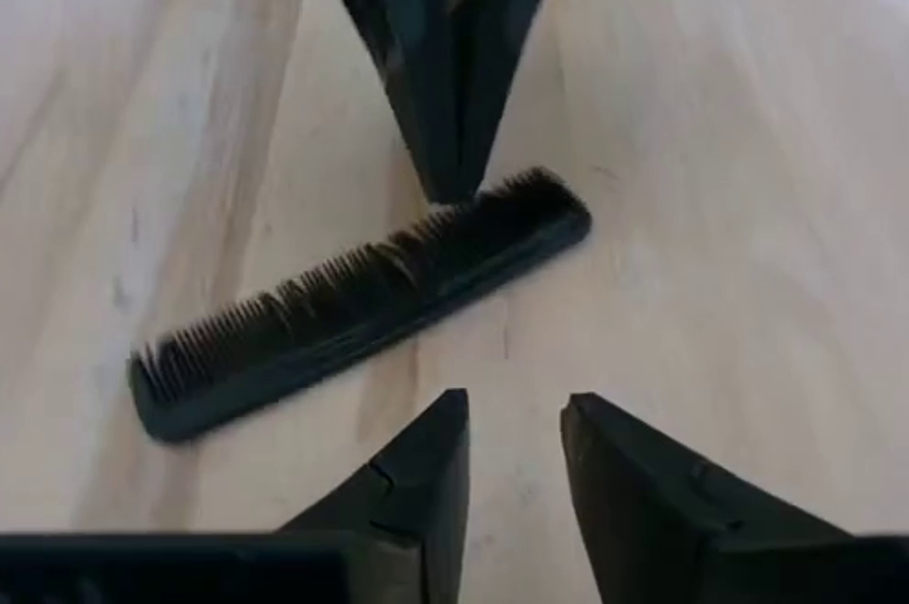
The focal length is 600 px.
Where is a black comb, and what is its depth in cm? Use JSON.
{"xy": [257, 352], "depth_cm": 14.3}
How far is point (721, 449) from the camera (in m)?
0.142
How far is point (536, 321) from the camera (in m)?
0.156
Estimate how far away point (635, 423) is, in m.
0.089
